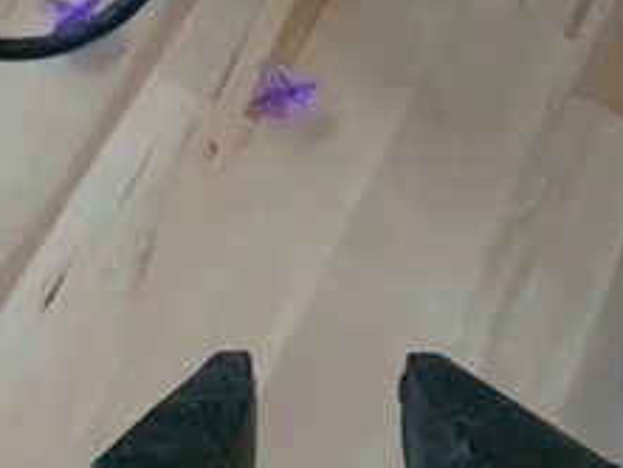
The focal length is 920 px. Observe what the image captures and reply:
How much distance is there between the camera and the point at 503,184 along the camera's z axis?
331mm

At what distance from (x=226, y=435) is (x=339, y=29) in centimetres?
28.1

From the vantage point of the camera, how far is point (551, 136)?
0.340 meters

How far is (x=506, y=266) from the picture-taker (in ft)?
1.053

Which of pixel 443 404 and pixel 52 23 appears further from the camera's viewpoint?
pixel 52 23

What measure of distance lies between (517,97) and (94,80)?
0.155 m

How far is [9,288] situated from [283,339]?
92 mm

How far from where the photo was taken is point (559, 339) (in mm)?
314

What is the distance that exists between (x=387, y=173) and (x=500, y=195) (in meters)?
0.041

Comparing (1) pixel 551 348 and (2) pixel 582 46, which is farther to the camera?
(2) pixel 582 46

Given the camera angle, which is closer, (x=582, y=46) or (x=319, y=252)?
(x=319, y=252)

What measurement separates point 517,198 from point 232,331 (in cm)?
11.2

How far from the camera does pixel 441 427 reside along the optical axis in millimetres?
89

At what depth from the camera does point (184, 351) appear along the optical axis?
0.297 m

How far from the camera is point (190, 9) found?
339mm

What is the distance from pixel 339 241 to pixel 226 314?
0.154 feet

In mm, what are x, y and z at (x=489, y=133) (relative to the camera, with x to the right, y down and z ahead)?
(64, -36, 337)

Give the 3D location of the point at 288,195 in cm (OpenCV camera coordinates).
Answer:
(-0.8, -1.3, 31.9)

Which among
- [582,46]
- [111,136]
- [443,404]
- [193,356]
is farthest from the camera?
[582,46]

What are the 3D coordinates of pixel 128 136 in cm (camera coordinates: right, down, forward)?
(-6.5, -3.4, 31.9)

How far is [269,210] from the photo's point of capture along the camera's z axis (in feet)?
1.039

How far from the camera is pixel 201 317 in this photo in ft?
0.987

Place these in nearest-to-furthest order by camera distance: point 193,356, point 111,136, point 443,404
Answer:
point 443,404, point 193,356, point 111,136
